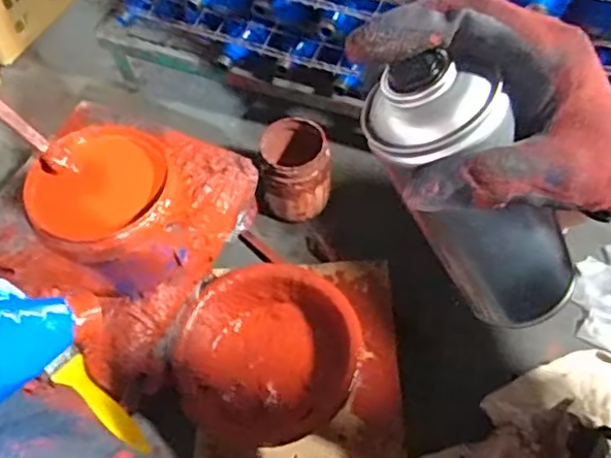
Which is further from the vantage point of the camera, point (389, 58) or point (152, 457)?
point (152, 457)

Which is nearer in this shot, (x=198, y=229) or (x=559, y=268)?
(x=559, y=268)

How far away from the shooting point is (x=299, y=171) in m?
0.865

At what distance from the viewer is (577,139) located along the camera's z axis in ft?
0.879

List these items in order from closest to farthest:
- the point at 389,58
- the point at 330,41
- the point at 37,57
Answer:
the point at 389,58
the point at 330,41
the point at 37,57

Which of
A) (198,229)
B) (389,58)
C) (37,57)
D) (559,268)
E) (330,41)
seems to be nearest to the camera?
(389,58)

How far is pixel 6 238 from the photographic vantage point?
73.4 centimetres

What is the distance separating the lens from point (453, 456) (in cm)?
74.8

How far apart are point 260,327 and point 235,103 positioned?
1.493 ft

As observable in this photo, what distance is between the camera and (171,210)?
24.60 inches

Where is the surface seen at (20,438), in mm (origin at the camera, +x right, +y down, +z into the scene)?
(-114, 84, 260)

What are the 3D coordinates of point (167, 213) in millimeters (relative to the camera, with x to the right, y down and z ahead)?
(-131, -15, 620)

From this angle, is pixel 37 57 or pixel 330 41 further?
pixel 37 57

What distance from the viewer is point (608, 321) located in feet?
2.755

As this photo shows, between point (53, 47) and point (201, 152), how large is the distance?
1.840ft

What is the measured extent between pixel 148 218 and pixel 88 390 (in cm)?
18.7

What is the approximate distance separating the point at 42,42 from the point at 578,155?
3.702ft

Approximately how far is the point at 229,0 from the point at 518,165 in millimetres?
719

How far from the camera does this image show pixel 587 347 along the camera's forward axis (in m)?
0.829

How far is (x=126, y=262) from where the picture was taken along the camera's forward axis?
0.637 m

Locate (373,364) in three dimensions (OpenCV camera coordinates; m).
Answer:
(0.084, 0.169, 0.816)

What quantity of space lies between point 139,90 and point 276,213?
380mm

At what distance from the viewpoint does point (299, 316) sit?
0.837 meters
